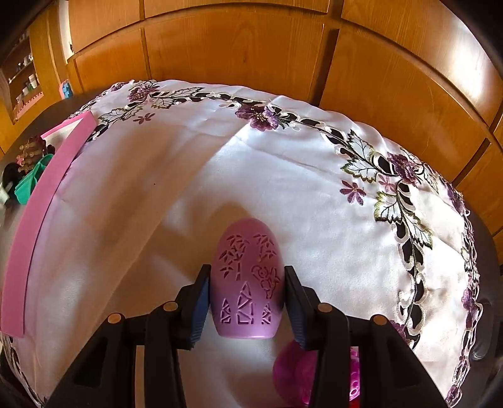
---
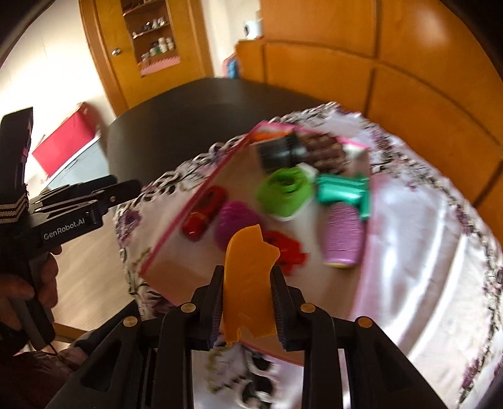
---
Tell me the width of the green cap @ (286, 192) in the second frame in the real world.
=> ~0.049 metres
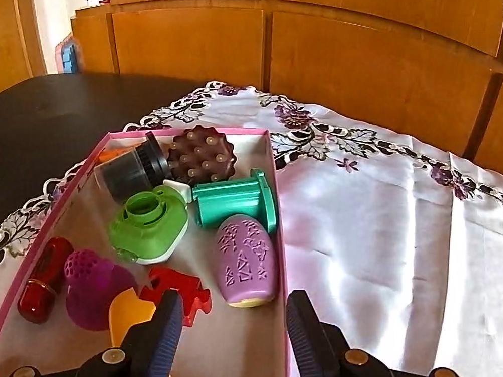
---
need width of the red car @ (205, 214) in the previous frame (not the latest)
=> ~0.026 metres
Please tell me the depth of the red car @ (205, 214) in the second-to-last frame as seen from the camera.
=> ~0.201 metres
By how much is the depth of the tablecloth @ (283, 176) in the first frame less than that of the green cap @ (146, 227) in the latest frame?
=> 0.045 metres
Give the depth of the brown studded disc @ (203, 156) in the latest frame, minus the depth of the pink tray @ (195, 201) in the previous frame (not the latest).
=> 0.053 metres
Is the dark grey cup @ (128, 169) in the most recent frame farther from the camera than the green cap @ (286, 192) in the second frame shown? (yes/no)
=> yes
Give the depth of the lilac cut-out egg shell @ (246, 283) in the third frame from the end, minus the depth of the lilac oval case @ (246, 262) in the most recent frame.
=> -0.101 metres
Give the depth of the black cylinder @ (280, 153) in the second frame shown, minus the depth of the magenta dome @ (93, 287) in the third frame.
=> 0.047 metres
